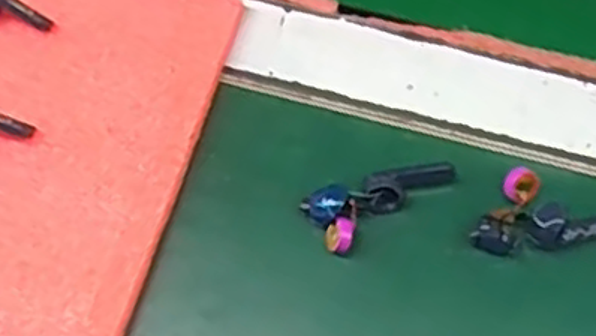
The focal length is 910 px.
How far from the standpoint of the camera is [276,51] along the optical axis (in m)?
0.36

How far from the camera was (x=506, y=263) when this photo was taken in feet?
1.04

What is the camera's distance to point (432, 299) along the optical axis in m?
0.32

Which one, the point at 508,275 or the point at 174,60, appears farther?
the point at 174,60

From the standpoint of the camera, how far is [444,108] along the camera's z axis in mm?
343

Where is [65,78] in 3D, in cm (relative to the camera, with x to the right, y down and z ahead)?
(-8.5, -3.3, 35.6)

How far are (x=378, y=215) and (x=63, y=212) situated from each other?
0.11 metres

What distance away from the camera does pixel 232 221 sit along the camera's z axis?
32.9cm

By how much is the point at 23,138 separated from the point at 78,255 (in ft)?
0.17

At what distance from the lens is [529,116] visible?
339 millimetres

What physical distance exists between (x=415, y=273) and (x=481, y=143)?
57 millimetres

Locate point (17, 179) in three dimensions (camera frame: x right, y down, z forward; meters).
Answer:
(-0.097, 0.004, 0.339)

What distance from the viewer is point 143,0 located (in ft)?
1.21

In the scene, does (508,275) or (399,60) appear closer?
(508,275)

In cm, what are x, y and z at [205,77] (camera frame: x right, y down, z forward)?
(-3.4, -3.4, 35.2)

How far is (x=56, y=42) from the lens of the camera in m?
0.36

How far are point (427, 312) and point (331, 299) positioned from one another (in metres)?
0.03

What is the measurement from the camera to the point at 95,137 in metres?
0.34

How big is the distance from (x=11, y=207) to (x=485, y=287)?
16.8cm

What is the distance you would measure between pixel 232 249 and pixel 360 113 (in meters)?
0.07

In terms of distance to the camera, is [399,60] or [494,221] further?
[399,60]
